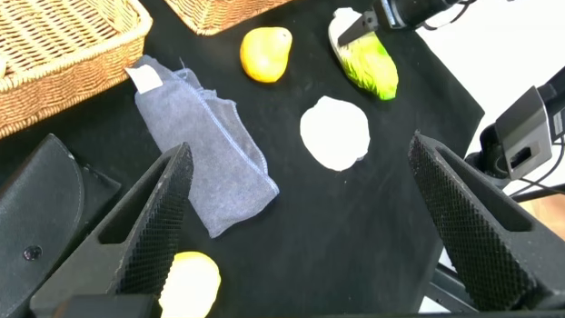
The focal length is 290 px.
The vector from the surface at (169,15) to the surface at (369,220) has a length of 15in.
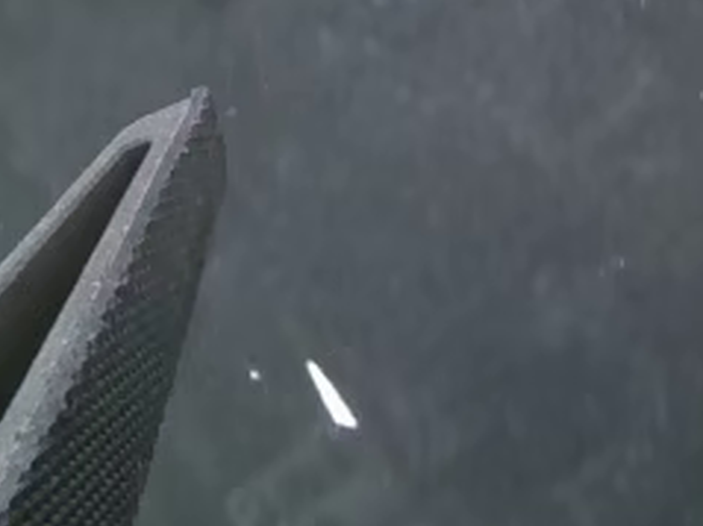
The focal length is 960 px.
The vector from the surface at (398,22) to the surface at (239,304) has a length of 4in.
